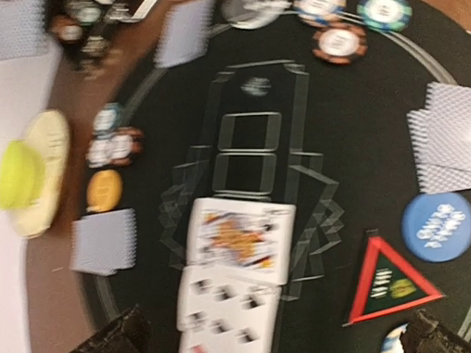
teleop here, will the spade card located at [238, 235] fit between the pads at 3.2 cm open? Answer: No.
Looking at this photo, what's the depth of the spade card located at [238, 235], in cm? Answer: Depth: 24.3 cm.
